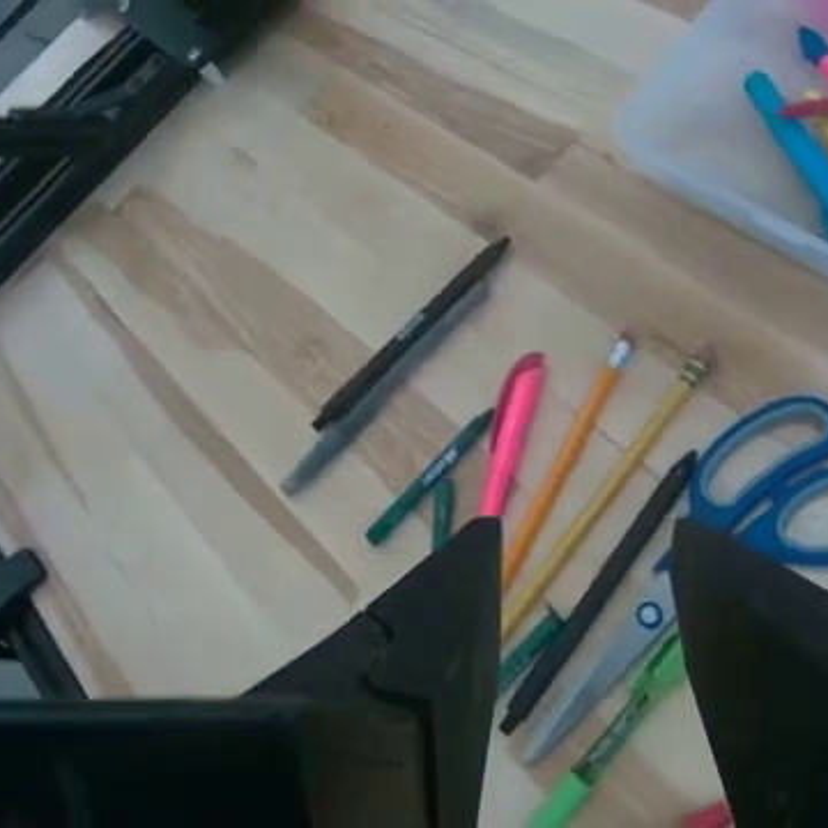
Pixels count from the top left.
Determine how far the end effector tips are from the scissors at (778, 481).
Options: 22.8 centimeters | 39.1 centimeters
22.8 centimeters
